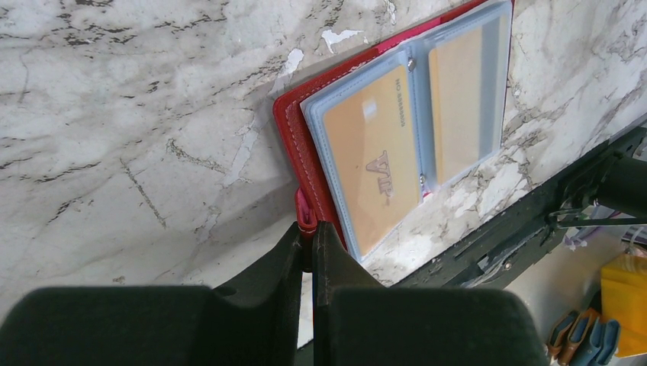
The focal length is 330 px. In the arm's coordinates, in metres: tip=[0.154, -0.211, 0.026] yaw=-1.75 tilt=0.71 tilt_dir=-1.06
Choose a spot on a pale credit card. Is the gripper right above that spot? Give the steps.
Pale credit card: pixel (367, 122)
Spot straight below the gripper: (291, 211)
Offset right in the picture ≈ 0.027 m
Offset up in the picture ≈ 0.045 m
Picture right, in the arm's axes = (cos(yaw), sin(yaw)) = (cos(-1.75), sin(-1.75)) = (-0.178, -0.984)
Picture up, in the arm's axes = (-sin(yaw), cos(yaw)) = (0.984, -0.178)
Move = offset right × picture right + offset up × picture up = 0.027 × (-0.178, -0.984) + 0.045 × (0.984, -0.178) = (0.039, -0.035) m
Target = tip + move = (0.154, -0.211) + (0.039, -0.035) = (0.193, -0.246) m
Distance to move = √(0.039² + (-0.035)²) = 0.052 m
Lined up (within 0.02 m)? 0.052 ≥ 0.02, so no
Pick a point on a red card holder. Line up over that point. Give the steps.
Red card holder: pixel (313, 197)
Spot straight below the gripper: (291, 211)
Offset right in the picture ≈ 0.002 m
Offset up in the picture ≈ 0.015 m
Picture right, in the arm's axes = (cos(yaw), sin(yaw)) = (cos(-1.75), sin(-1.75)) = (-0.178, -0.984)
Picture up, in the arm's axes = (-sin(yaw), cos(yaw)) = (0.984, -0.178)
Move = offset right × picture right + offset up × picture up = 0.002 × (-0.178, -0.984) + 0.015 × (0.984, -0.178) = (0.014, -0.005) m
Target = tip + move = (0.154, -0.211) + (0.014, -0.005) = (0.168, -0.216) m
Distance to move = √(0.014² + (-0.005)²) = 0.015 m
Lined up to begin with (within 0.02 m)? 0.015 < 0.02, so yes
